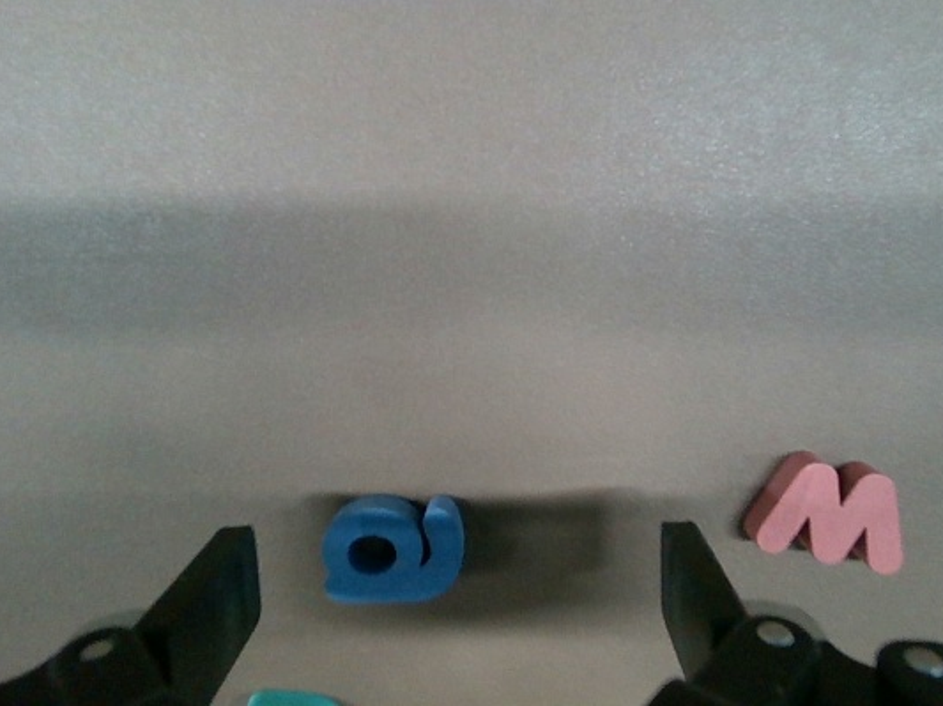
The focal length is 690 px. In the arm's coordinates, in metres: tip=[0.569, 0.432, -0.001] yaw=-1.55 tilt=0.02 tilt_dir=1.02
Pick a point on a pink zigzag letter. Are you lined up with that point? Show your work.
Pink zigzag letter: at (858, 524)
Spot straight below the gripper: (461, 533)
Gap right in the picture ≈ 0.093 m
Gap up in the picture ≈ 0.003 m
Picture right, in the arm's axes = (cos(yaw), sin(yaw)) = (cos(-1.55), sin(-1.55)) = (0.021, -1.000)
Picture up, in the arm's axes = (-sin(yaw), cos(yaw)) = (1.000, 0.021)
Move = gap right · picture right + gap up · picture up = 0.093 · (0.021, -1.000) + 0.003 · (1.000, 0.021) = (0.005, -0.093) m
Target = tip + move = (0.569, 0.432) + (0.005, -0.093) = (0.574, 0.339) m
Length of the move = √(0.005² + (-0.093)²) = 0.093 m
Lined up (within 0.02 m)? 0.093 ≥ 0.02, so no
